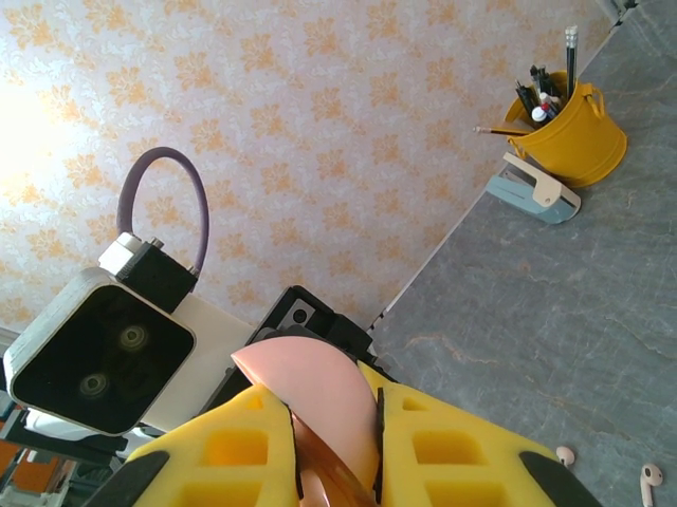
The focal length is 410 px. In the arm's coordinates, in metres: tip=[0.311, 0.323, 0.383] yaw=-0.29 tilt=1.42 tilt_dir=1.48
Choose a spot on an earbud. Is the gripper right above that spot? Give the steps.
Earbud: pixel (652, 475)
Spot straight below the gripper: (344, 405)
Gap right in the image ~ -0.052 m (measured in the arm's xy plane; from this camera angle, the point appears right of the landing spot)
Gap up in the image ~ 0.087 m (measured in the arm's xy plane; from this camera angle, the point appears below the landing spot)
Image right, in the arm's axes = (cos(yaw), sin(yaw)) = (cos(-0.29), sin(-0.29)) = (0.958, -0.286)
Image up, in the arm's axes = (-sin(yaw), cos(yaw)) = (0.286, 0.958)
Move = gap right * image right + gap up * image up = -0.052 * (0.958, -0.286) + 0.087 * (0.286, 0.958) = (-0.025, 0.098) m
New position = tip + move = (0.311, 0.323) + (-0.025, 0.098) = (0.286, 0.421) m
Distance to move = sqrt((-0.025)**2 + 0.098**2) = 0.101 m
Lined up (within 0.02 m)? 0.101 >= 0.02, so no
